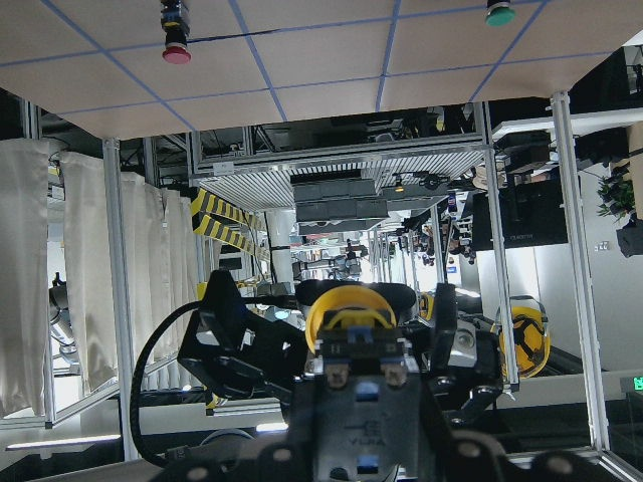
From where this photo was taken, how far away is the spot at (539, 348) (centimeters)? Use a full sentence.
The range from the camera to the spot at (539, 348) is 179.1 cm.
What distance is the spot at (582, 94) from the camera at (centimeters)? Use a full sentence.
From the viewpoint of this photo, the spot at (582, 94) is 192.7 cm away.
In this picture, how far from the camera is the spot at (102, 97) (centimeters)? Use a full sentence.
The spot at (102, 97) sits 96.0 cm from the camera.
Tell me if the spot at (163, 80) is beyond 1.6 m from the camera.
No.
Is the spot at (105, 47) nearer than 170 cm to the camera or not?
Yes.
